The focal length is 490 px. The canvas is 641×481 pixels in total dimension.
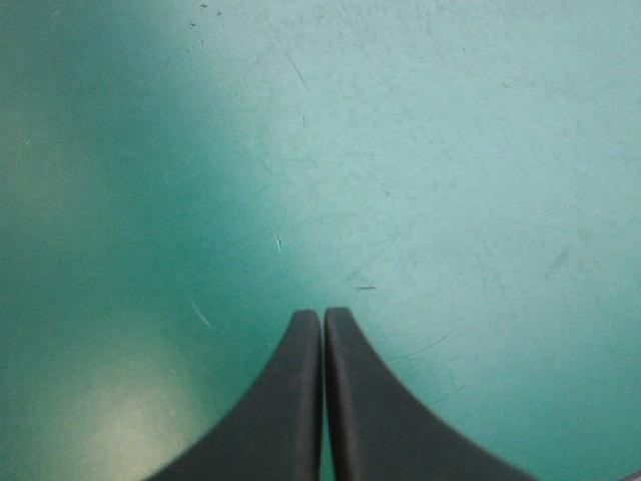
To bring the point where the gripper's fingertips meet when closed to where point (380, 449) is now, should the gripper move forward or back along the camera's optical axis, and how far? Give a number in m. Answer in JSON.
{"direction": "back", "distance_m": 0.056}

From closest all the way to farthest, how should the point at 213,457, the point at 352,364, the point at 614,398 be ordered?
1. the point at 213,457
2. the point at 352,364
3. the point at 614,398

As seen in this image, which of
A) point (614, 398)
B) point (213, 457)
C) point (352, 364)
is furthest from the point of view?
point (614, 398)

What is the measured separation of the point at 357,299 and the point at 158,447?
119 millimetres

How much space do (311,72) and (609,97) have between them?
164 millimetres

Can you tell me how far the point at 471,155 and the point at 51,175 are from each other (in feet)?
0.743

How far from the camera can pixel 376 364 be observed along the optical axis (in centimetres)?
9.0

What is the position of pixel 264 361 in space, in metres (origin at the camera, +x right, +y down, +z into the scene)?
(-0.026, 0.072, 0.247)

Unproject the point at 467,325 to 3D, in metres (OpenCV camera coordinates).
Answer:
(0.075, 0.055, 0.249)

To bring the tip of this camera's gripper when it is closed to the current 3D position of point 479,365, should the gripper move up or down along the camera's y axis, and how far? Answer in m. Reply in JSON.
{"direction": "down", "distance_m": 0.042}

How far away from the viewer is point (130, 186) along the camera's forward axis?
0.877ft

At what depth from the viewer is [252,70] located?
0.281 meters

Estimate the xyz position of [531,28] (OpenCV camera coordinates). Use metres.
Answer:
(0.122, -0.106, 0.284)

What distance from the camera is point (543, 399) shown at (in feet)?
0.792

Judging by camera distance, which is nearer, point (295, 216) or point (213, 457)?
point (213, 457)

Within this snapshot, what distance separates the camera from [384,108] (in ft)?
0.901

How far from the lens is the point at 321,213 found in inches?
10.33

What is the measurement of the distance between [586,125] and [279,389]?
0.254 metres

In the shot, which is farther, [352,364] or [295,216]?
[295,216]

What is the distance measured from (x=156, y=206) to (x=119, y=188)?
0.075 ft

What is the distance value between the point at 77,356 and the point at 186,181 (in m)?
0.103

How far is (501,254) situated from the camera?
0.842 feet

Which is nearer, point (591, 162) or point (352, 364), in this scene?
point (352, 364)

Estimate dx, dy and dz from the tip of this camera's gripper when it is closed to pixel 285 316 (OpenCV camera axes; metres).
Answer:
(-0.017, 0.020, 0.132)

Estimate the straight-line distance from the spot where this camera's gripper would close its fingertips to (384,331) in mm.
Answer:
136

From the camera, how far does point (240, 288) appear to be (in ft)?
0.836

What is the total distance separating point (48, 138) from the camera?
27.4 cm
